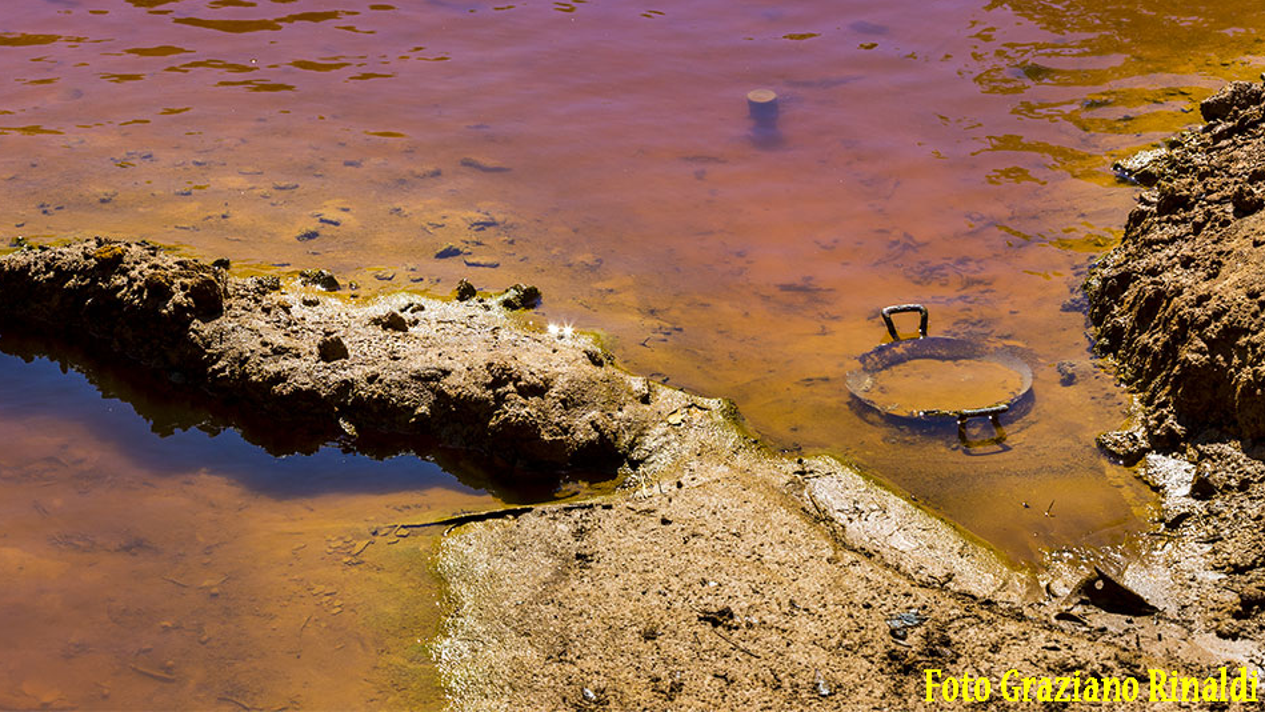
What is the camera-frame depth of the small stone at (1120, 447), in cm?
391.4
